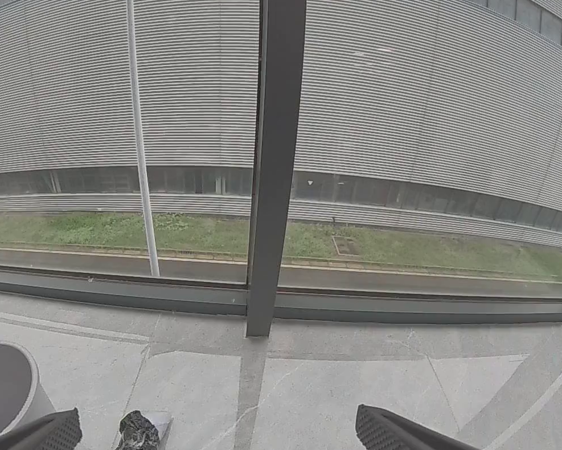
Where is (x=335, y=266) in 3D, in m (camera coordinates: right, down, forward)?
(0.165, 0.120, 0.882)

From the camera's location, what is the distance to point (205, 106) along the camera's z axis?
0.65 meters

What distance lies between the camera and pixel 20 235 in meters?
0.72

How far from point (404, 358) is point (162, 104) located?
919 mm

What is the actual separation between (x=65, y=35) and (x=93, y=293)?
2.397ft

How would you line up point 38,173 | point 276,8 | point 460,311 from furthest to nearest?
point 460,311, point 38,173, point 276,8

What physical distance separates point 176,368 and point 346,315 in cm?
51.5

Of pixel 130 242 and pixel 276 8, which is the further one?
pixel 130 242

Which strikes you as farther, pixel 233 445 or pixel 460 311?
pixel 460 311

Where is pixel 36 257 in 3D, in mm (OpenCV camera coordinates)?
(-806, 88, 759)

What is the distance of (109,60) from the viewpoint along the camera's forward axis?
56.9 centimetres

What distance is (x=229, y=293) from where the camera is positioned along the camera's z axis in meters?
0.85

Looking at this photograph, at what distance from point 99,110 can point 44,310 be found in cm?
63.9

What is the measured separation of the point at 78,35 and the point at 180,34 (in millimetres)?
251

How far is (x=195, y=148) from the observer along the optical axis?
0.69m

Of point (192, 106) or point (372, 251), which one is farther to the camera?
point (372, 251)

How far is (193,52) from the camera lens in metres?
0.60

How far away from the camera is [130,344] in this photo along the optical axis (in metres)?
0.67

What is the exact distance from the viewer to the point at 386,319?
0.90m

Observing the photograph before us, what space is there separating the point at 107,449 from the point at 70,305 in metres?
0.51

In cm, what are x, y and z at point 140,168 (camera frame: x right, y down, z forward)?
(-34.9, -15.2, 68.7)

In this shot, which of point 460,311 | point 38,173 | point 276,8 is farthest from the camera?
point 460,311

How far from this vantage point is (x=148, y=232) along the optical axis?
77.0 cm
